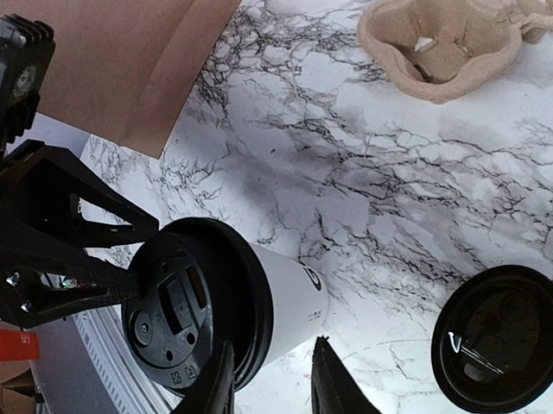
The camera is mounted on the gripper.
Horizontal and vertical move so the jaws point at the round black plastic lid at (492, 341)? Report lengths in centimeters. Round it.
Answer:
14 cm right, 5 cm down.
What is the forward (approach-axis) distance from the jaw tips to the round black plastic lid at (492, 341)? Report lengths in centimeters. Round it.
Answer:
2 cm.
